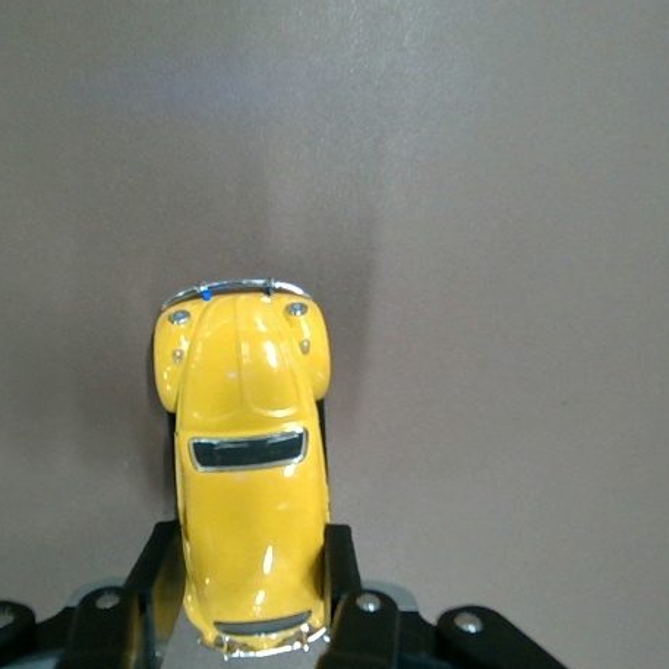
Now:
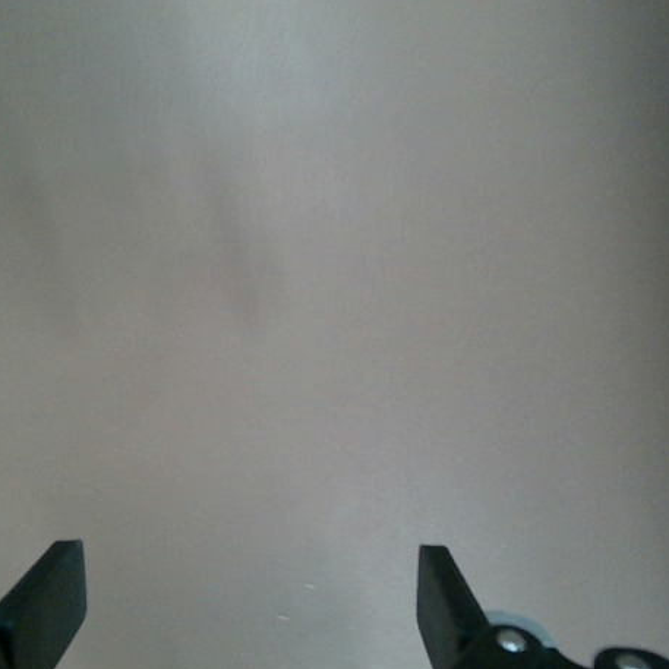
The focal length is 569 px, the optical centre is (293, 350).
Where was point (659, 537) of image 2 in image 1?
out of view
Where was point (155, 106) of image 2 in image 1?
[486, 391]
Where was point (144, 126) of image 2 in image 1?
[457, 417]
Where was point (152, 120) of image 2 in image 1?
[473, 412]
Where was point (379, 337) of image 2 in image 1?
out of view
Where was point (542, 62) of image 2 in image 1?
out of view
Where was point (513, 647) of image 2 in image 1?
on the gripper
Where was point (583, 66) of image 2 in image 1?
out of view
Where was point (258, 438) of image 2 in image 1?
out of view
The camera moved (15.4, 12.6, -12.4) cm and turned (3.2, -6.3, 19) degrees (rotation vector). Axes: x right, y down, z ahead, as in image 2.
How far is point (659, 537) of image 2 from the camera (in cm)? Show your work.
In image 1: out of view, so can't triangulate
Depth ~ 32.4 cm
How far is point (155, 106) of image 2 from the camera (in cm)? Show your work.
In image 1: (486, 391)
Lens distortion: small
Without the rotation = (486, 391) rotated by (-3.2, 6.3, -19) degrees = (567, 346)
Shift in x = 567 - 155 = 412 px
Pixels from centre = 567 - 293 = 274 px
Depth = (focal length * move right - pixels from centre * move ahead) / shift = (569 * 15.4 - 274 * (-12.4)) / 412 = (8762.6 - (-3397.6)) / 412 = 12160.2 / 412 = 29.5 cm
